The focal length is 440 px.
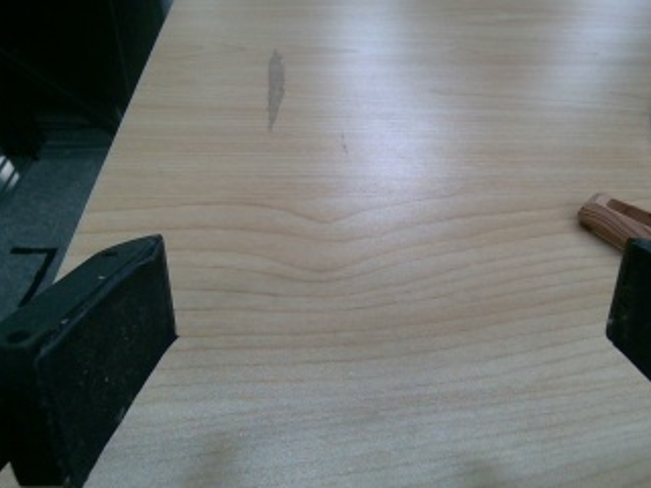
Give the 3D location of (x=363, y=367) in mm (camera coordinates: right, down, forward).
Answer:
(11, 37, 131)

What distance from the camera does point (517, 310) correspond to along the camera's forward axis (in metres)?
0.147

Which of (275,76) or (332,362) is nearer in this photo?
(332,362)

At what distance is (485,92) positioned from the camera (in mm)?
254

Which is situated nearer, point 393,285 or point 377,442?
point 377,442

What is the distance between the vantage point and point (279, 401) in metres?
0.123

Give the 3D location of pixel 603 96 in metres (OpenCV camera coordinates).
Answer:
(0.168, -0.089, 0.258)

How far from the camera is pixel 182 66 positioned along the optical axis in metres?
0.256

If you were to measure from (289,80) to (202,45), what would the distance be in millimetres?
69

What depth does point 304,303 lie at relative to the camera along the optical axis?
0.478ft

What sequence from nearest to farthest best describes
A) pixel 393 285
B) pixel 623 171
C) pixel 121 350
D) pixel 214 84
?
pixel 121 350
pixel 393 285
pixel 623 171
pixel 214 84

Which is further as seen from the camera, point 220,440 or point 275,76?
point 275,76

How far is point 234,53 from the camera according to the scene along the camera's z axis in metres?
0.270

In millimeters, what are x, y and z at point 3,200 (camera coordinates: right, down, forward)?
(-781, -106, 1089)

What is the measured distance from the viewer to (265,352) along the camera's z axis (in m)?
0.133

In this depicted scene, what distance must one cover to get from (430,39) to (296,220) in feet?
0.672

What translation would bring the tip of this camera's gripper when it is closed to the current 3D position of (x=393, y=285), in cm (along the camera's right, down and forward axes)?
(0.9, 0.8, 4.0)

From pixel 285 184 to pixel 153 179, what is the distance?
0.180 ft

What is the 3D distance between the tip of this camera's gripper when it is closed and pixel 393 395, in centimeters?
3.9

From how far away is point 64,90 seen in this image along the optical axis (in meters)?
1.174

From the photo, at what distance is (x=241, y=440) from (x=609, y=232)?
0.153m

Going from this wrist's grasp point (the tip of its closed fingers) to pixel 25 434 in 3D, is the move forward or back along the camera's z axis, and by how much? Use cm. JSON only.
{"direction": "back", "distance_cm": 5.4}

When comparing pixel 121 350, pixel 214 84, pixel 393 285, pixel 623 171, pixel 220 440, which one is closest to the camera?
pixel 121 350

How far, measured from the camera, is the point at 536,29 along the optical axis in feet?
1.079

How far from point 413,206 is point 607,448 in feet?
0.343

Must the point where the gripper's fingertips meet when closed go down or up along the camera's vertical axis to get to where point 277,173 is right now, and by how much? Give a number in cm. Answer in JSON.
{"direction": "up", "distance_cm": 3.7}

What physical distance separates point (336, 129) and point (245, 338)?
123mm
